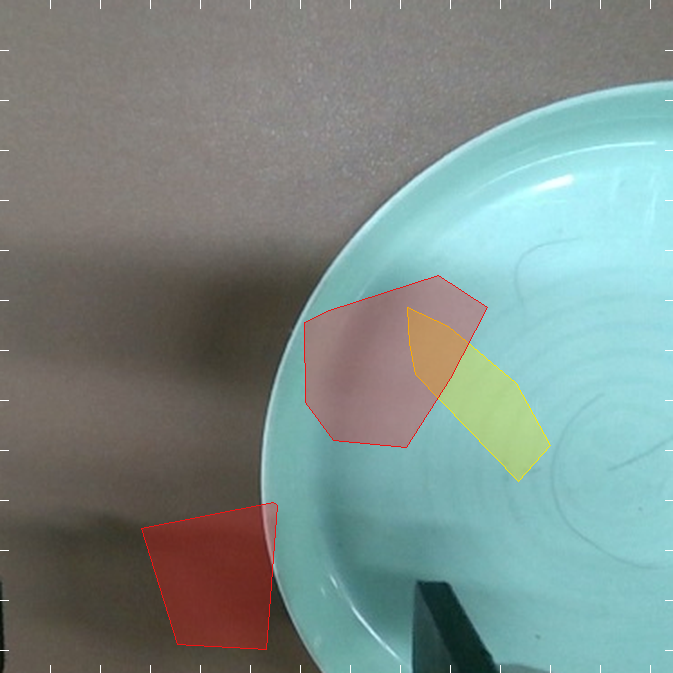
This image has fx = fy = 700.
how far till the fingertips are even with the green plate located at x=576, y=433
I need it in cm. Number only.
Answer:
1.6
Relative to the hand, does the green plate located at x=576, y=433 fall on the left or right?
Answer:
right
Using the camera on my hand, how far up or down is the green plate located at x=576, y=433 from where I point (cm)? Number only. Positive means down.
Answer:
-3.5
